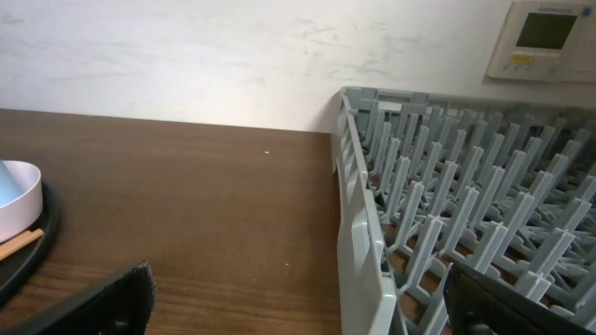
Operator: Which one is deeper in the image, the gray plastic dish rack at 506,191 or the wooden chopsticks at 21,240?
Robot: the gray plastic dish rack
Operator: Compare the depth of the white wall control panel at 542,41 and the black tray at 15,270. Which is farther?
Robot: the white wall control panel
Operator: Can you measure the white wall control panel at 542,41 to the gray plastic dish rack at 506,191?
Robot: around 30.4 cm
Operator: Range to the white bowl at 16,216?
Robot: around 29.9 cm
